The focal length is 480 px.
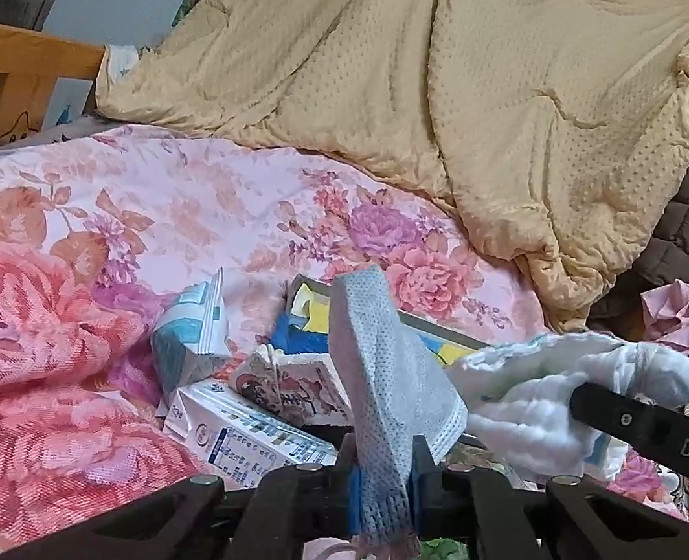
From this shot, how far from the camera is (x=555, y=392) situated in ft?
0.618

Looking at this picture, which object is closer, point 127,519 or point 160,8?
point 127,519

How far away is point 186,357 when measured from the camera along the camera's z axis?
279 mm

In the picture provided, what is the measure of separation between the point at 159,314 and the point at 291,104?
2.147ft

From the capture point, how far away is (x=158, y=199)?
0.468 metres

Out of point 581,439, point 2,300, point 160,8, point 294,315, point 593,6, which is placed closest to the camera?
point 581,439

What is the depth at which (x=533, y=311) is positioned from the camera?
804 millimetres

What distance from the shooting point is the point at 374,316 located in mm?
142

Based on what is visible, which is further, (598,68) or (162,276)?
(598,68)

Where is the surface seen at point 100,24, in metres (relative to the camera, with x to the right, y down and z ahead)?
(-0.746, -0.789, 1.186)

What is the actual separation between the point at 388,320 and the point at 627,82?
4.023 feet

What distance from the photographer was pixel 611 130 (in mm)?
964

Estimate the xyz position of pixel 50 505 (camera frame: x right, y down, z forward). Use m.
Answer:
(-0.133, 0.094, 0.168)

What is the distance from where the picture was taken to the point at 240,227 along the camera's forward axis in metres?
0.623

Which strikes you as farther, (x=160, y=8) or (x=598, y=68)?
(x=160, y=8)

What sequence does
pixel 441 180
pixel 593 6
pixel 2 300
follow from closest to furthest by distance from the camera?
pixel 2 300 → pixel 441 180 → pixel 593 6

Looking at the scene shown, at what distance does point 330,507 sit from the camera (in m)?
0.095

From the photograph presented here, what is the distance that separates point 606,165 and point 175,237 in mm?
876

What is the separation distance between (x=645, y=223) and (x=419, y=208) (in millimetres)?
454

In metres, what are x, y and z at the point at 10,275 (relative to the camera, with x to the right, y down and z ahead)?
(-0.204, -0.009, 0.245)

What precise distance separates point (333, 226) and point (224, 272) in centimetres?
30.1

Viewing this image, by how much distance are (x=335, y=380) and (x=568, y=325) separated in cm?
72.5

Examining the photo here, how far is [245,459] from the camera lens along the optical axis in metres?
0.269
